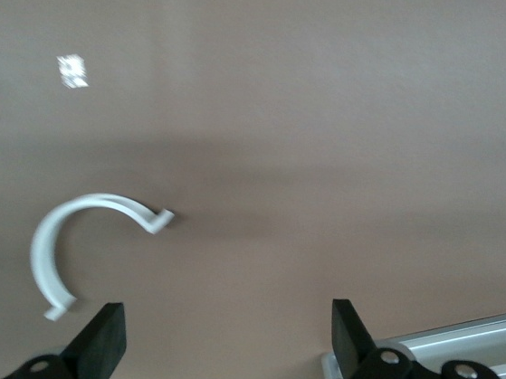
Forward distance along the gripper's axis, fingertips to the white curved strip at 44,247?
Approx. 0.247 m.
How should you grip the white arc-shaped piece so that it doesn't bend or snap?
Gently, across its narrow width
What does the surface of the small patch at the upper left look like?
Shiny, with uneven bright patches
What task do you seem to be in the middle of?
Possibly reaching for an object; it's unclear
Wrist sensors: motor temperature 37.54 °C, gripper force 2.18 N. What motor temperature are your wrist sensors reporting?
The motor temperature is 37.54 °C.
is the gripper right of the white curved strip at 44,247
yes
